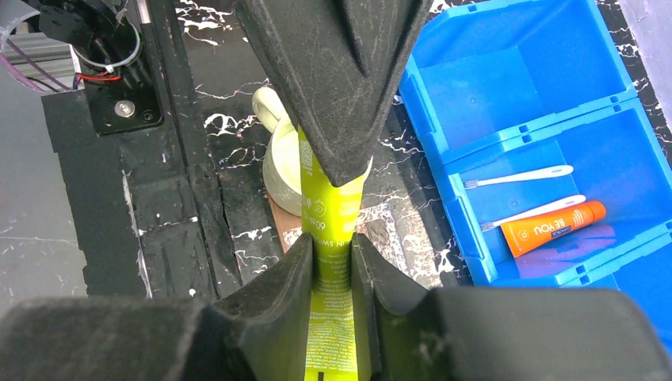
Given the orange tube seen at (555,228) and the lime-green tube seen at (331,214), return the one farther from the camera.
the orange tube
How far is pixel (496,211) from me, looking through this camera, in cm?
45.5 centimeters
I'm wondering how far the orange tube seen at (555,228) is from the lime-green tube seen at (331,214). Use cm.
42.7 centimeters
